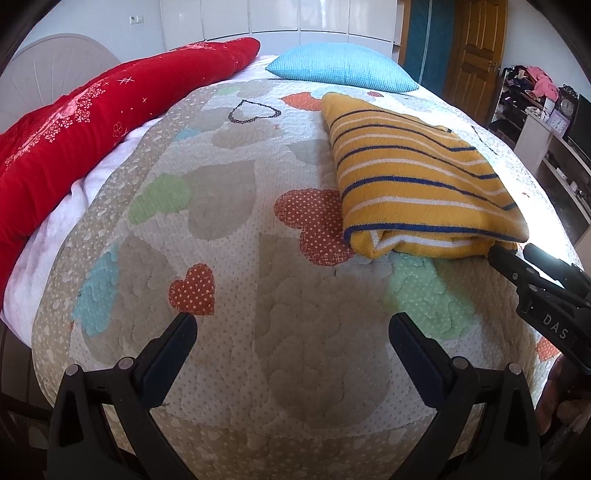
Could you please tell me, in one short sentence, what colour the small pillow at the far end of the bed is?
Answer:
The small pillow is light blue.
Distance of the heart-patterned quilt at x=229, y=221 from the lens? No need to be exact.
Answer:
roughly 8 in
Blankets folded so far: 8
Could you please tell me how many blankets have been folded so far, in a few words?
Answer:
8 blankets so far
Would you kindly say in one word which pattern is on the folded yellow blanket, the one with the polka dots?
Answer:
Stripes
From the camera's viewpoint, is point x=310, y=119 closer in than point x=388, y=314?
Answer:
no
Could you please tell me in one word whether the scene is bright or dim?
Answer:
Bright
